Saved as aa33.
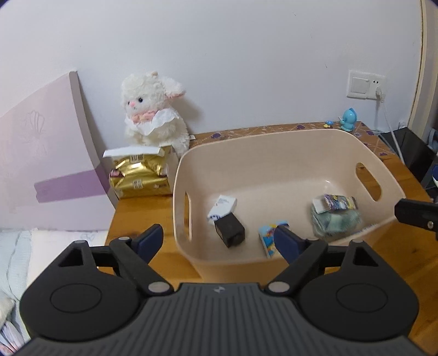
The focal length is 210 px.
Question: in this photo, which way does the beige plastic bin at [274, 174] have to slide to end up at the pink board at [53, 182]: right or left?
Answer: left

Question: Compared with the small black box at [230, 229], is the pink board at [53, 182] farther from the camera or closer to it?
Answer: farther

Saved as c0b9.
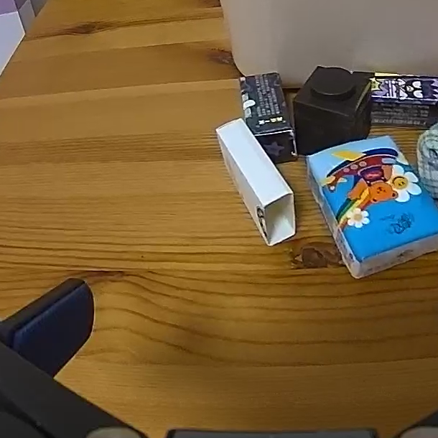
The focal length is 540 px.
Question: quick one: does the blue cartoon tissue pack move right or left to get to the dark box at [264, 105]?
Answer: left

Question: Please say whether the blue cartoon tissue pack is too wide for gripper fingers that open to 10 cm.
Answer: no

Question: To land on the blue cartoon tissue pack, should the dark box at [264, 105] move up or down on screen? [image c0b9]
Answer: down

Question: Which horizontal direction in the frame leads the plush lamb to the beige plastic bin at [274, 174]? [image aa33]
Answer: right

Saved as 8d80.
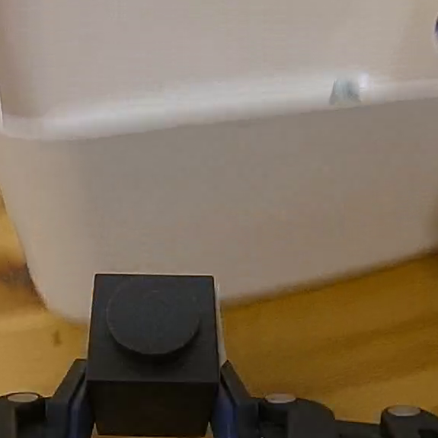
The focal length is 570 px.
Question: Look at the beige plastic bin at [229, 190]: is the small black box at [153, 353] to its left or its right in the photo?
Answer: left

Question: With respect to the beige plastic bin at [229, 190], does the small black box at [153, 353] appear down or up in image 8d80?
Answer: down

